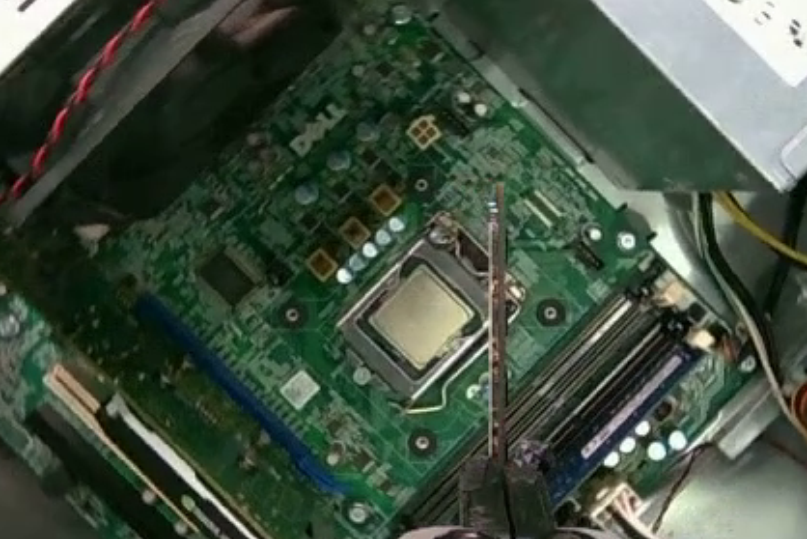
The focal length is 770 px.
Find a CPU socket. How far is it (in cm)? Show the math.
Pixel: (416, 327)
Endpoints: (389, 273), (474, 354)
Span in pixels = √((474 − 389)² + (354 − 273)²) = 117 px
Physical span ≈ 4.8 cm
Distance from the camera = focal length × physical span ÷ span in pixels = 770 × 4.8 ÷ 117 = 31.6 cm
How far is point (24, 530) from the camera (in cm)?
28.6
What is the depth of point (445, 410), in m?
0.317
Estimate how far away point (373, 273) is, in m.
0.316
